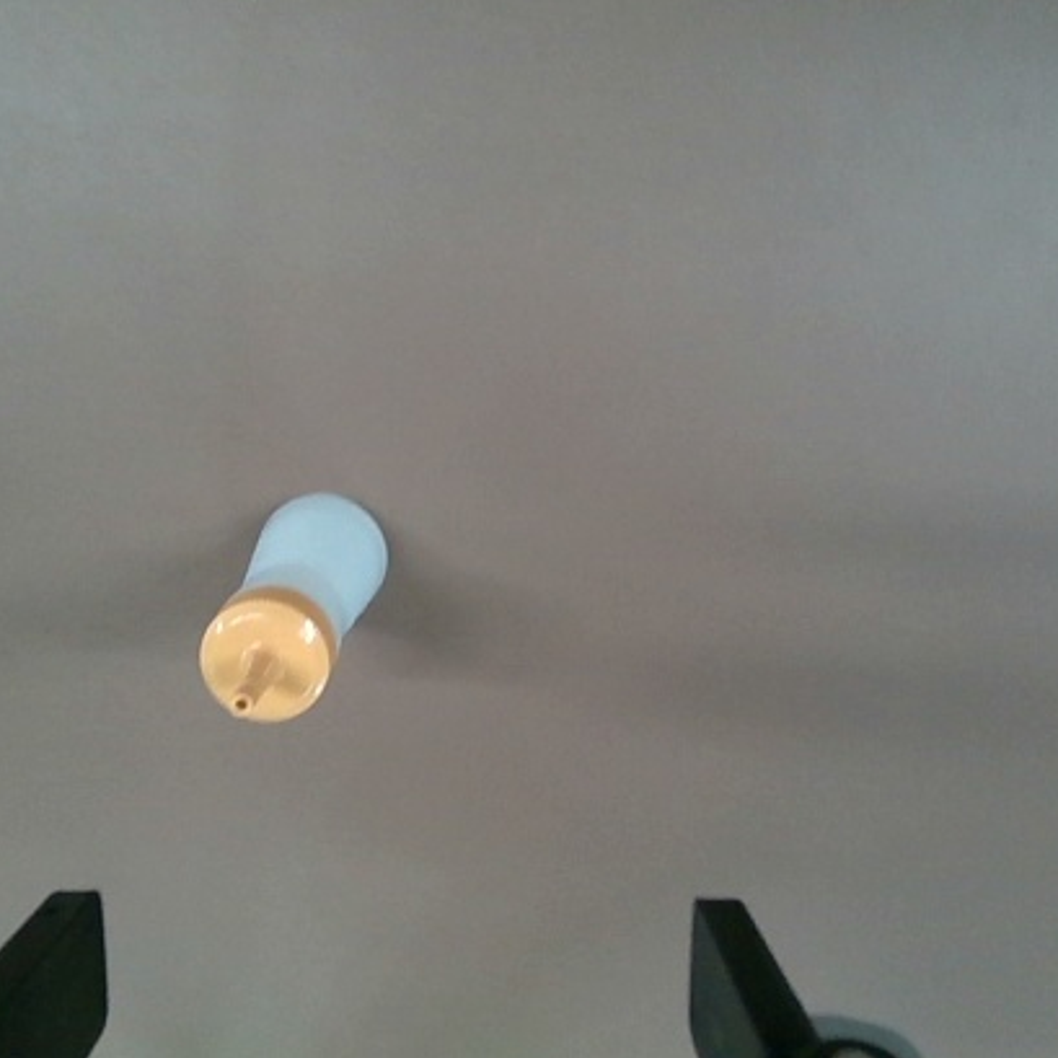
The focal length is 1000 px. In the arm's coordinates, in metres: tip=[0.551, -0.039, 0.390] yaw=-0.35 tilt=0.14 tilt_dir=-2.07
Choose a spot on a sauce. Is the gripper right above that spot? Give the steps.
Sauce: at (296, 609)
Spot straight below the gripper: (459, 482)
Gap right in the image ≈ -0.064 m
Gap up in the image ≈ -0.024 m
Image right, in the arm's axes = (cos(yaw), sin(yaw)) = (cos(-0.35), sin(-0.35)) = (0.939, -0.343)
Image up, in the arm's axes = (-sin(yaw), cos(yaw)) = (0.343, 0.939)
Move = gap right × image right + gap up × image up = -0.064 × (0.939, -0.343) + (-0.024) × (0.343, 0.939) = (-0.068, -0.001) m
Goal = tip + move = (0.551, -0.039) + (-0.068, -0.001) = (0.483, -0.040) m
Length of the move = √((-0.068)² + (-0.001)²) = 0.068 m
Lined up (within 0.02 m)? 0.068 ≥ 0.02, so no
